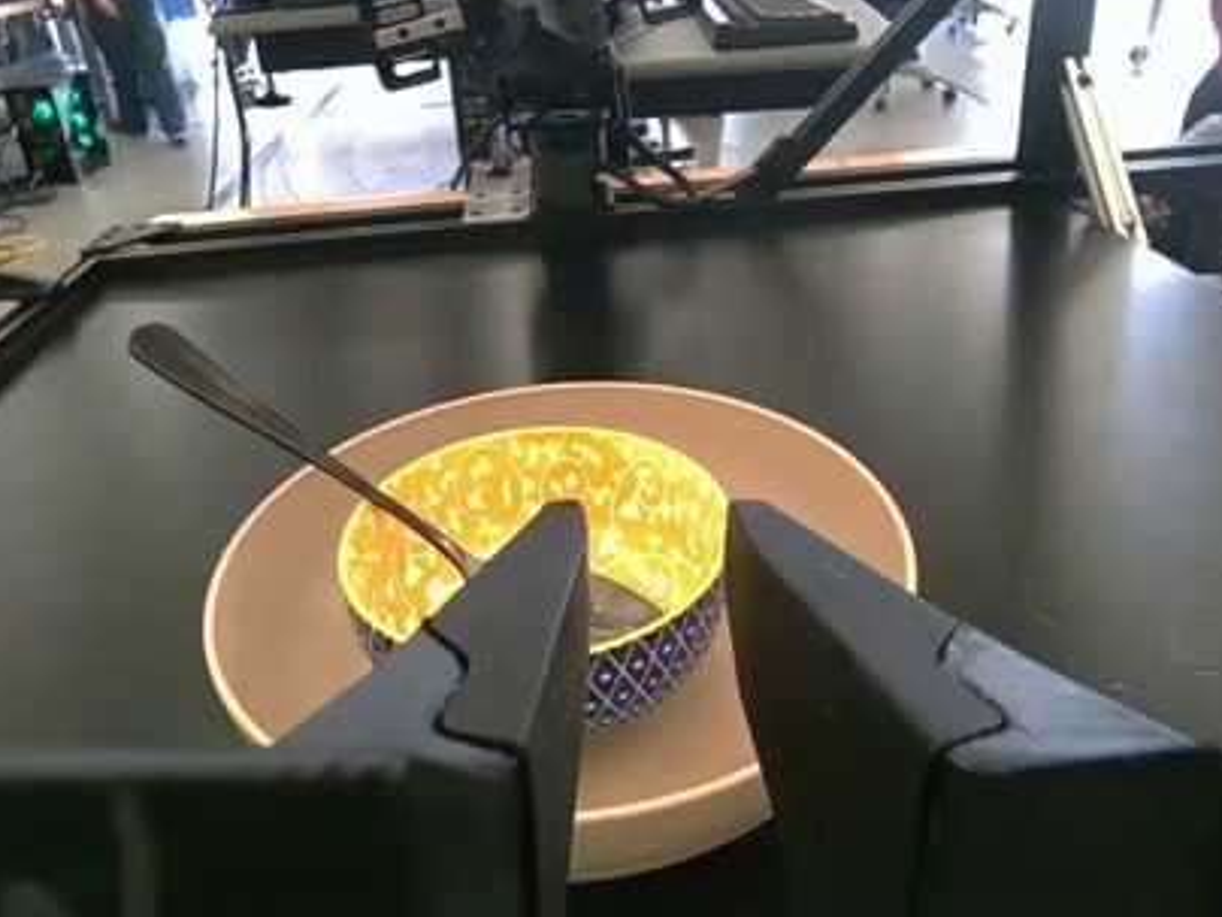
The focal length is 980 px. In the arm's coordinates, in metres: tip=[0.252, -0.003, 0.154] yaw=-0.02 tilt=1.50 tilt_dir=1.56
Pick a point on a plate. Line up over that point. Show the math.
Plate: pixel (258, 640)
Going straight down, the gripper lands: below the picture
Error right in the picture: about -0.118 m
Error up in the picture: about 0.149 m
Picture right, in the arm's axes = (cos(yaw), sin(yaw)) = (cos(-0.02), sin(-0.02)) = (1.000, -0.020)
Picture up, in the arm's axes = (-sin(yaw), cos(yaw)) = (0.020, 1.000)
Move = error right * picture right + error up * picture up = -0.118 * (1.000, -0.020) + 0.149 * (0.020, 1.000) = (-0.115, 0.151) m
New position = tip + move = (0.252, -0.003) + (-0.115, 0.151) = (0.137, 0.148) m
Length of the move = sqrt((-0.115)^2 + 0.151^2) = 0.190 m
Lined up before moving (within 0.02 m)? 0.190 >= 0.02, so no
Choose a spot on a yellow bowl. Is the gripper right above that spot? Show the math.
Yellow bowl: pixel (482, 482)
Going straight down, the gripper lands: below the picture
Error right in the picture: about -0.052 m
Error up in the picture: about 0.203 m
Picture right, in the arm's axes = (cos(yaw), sin(yaw)) = (cos(-0.02), sin(-0.02)) = (1.000, -0.020)
Picture up, in the arm's axes = (-sin(yaw), cos(yaw)) = (0.020, 1.000)
Move = error right * picture right + error up * picture up = -0.052 * (1.000, -0.020) + 0.203 * (0.020, 1.000) = (-0.048, 0.204) m
New position = tip + move = (0.252, -0.003) + (-0.048, 0.204) = (0.204, 0.201) m
Length of the move = sqrt((-0.048)^2 + 0.204^2) = 0.210 m
Lined up (within 0.02 m)? 0.210 >= 0.02, so no
